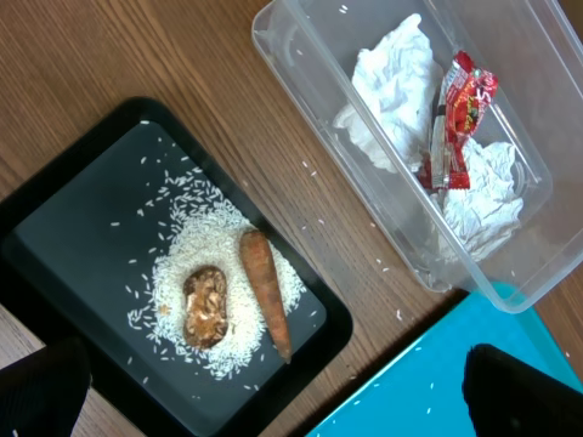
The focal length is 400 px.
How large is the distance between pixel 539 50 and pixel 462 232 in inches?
6.71

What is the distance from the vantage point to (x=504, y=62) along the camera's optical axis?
1.228 ft

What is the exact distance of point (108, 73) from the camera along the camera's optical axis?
0.325 metres

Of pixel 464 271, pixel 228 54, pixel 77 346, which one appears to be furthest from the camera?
pixel 228 54

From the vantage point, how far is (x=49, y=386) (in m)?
0.077

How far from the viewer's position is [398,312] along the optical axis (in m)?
0.397

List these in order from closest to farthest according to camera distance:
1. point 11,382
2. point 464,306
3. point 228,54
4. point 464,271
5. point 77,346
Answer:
point 11,382 < point 77,346 < point 464,271 < point 228,54 < point 464,306

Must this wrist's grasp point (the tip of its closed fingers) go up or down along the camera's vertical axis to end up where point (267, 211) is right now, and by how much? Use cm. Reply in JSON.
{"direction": "up", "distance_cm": 4.0}

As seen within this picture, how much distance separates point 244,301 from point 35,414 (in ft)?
0.915

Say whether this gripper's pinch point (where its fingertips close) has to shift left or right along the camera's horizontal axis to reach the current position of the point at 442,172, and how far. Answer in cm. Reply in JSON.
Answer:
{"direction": "right", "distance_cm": 13.2}

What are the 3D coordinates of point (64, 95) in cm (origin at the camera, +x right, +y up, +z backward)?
(-18.6, 10.1, -31.7)

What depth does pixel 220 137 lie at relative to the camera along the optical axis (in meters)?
0.349

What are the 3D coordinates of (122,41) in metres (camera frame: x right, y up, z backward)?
(-0.143, 0.149, -0.327)

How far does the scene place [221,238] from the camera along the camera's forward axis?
34.6 cm

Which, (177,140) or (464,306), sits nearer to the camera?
(177,140)

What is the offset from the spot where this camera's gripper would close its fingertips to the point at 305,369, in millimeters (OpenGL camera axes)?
(16, -99, -252)

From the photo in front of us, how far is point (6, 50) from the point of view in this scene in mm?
305

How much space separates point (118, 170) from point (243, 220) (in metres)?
0.113

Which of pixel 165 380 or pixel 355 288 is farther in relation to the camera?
pixel 355 288

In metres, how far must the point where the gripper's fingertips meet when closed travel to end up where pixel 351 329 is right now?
0.257

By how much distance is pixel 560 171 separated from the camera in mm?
403

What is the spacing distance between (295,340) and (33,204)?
0.251m

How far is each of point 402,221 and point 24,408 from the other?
1.124 feet

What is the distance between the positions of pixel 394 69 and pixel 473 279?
0.645 feet

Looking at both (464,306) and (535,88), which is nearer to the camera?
(535,88)

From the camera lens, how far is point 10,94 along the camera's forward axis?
1.005 ft

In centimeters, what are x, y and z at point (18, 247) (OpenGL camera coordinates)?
(-21.9, -2.3, -30.7)
